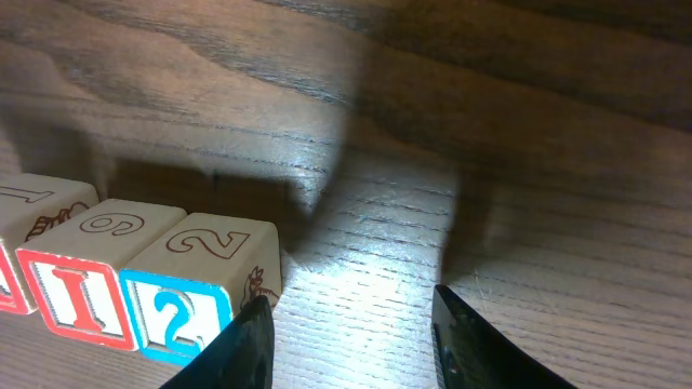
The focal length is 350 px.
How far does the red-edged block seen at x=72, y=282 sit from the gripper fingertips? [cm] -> 7 centimetres
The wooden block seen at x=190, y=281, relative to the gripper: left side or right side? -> left
